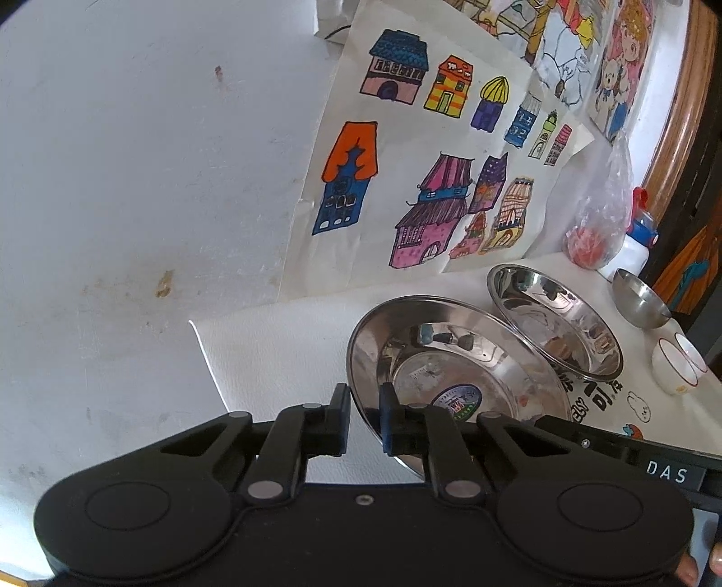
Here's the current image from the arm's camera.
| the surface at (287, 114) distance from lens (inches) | 6.0 |
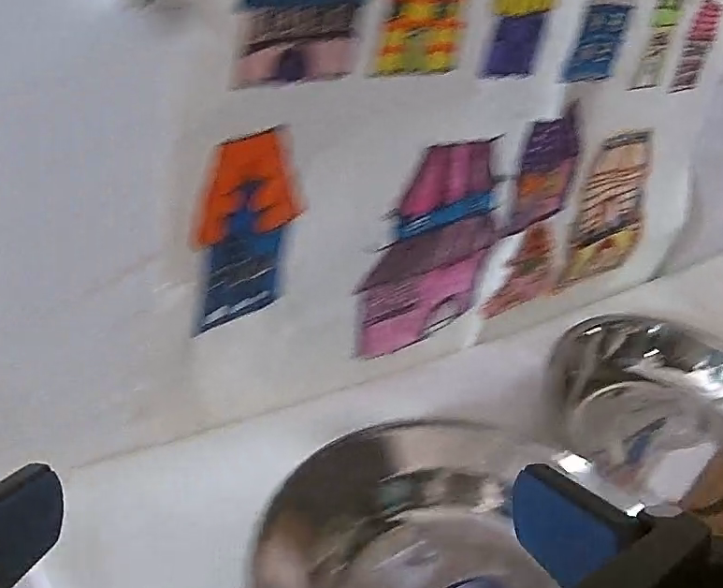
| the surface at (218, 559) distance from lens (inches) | 9.3 |
